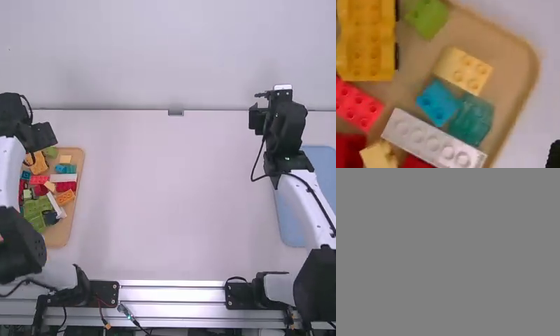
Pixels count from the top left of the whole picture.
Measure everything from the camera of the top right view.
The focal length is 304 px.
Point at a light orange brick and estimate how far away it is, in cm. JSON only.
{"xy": [464, 70], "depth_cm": 29.4}
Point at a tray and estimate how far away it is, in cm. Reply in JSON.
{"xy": [520, 64], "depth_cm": 31.0}
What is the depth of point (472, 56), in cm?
29.7
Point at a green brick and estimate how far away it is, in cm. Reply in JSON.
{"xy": [427, 14], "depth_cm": 29.7}
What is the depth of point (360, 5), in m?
0.306
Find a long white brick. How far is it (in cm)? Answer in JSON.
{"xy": [434, 145], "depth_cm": 29.1}
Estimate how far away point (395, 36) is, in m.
0.324
